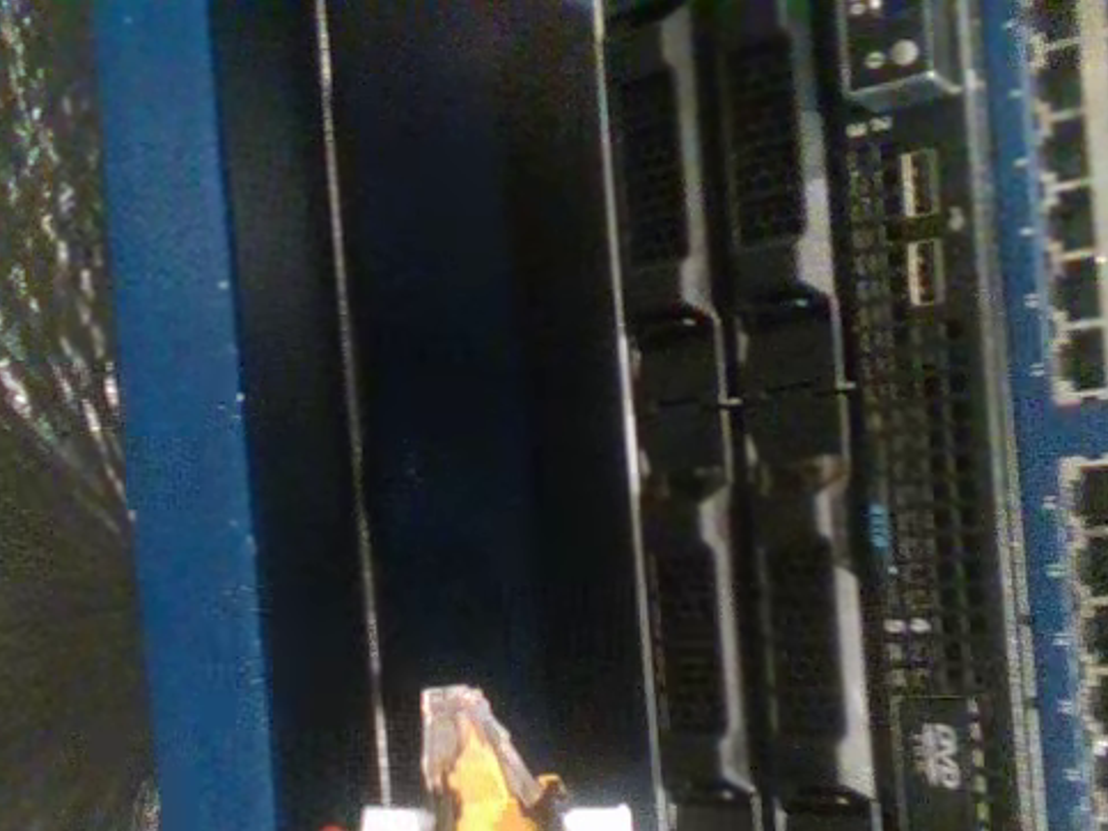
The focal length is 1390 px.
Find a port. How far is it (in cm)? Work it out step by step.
Position in the image: (918, 166)
Endpoints: (918, 150), (922, 217)
Span in the image = sqrt((922 - 918)^2 + (217 - 150)^2) = 67 px
Actual span ≈ 1.4 cm
Depth = focal length * actual span / span in the image = 1390 * 1.4 / 67 = 29.0 cm
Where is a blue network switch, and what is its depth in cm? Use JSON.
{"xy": [1106, 92], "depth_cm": 28.0}
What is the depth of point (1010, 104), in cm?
28.9
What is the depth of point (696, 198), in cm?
31.8
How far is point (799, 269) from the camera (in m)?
0.306
